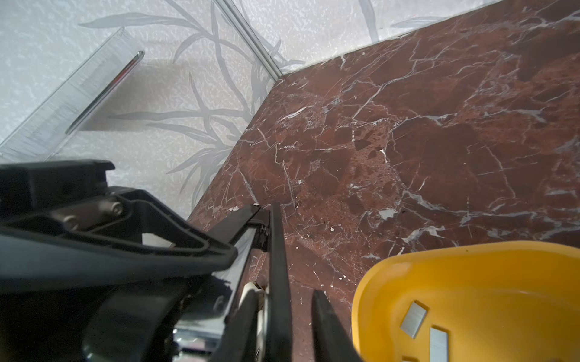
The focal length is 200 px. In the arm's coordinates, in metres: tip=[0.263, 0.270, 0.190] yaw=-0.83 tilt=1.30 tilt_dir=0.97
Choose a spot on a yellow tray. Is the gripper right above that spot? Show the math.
Yellow tray: at (498, 293)
Where the gripper would land: (388, 340)
Offset right in the image ~ 0.094 m
Offset up in the image ~ 0.024 m
Image right, in the arm's axes = (cos(yaw), sin(yaw)) = (cos(-0.83), sin(-0.83)) = (0.675, -0.738)
Image up, in the arm's axes = (-sin(yaw), cos(yaw)) = (0.738, 0.675)
Move = offset right * image right + offset up * image up = 0.094 * (0.675, -0.738) + 0.024 * (0.738, 0.675) = (0.081, -0.053) m
Target = tip + move = (0.263, 0.270) + (0.081, -0.053) = (0.344, 0.217) m
Distance to move = sqrt(0.081**2 + (-0.053)**2) = 0.097 m
Lined up (within 0.02 m)? 0.097 >= 0.02, so no
